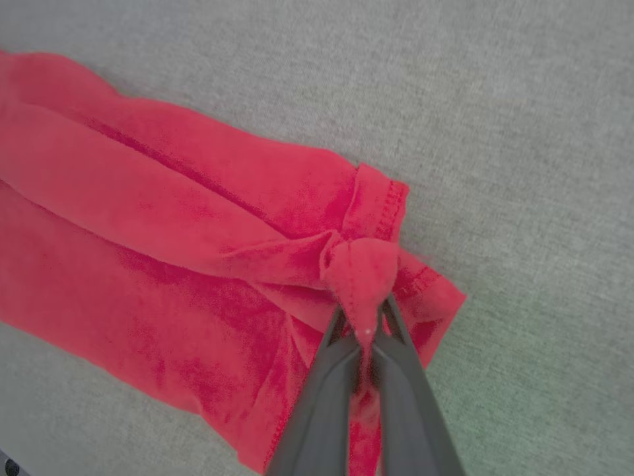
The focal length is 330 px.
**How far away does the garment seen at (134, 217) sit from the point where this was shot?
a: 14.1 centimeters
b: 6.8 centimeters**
a: 14.1 centimeters

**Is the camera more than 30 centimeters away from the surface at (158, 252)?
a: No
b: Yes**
a: No

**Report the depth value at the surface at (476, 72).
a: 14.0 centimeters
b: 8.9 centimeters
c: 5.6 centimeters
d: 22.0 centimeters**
a: 14.0 centimeters

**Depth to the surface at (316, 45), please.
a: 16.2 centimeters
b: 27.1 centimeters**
a: 16.2 centimeters

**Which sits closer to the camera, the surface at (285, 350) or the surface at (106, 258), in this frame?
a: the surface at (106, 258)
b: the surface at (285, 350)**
b: the surface at (285, 350)

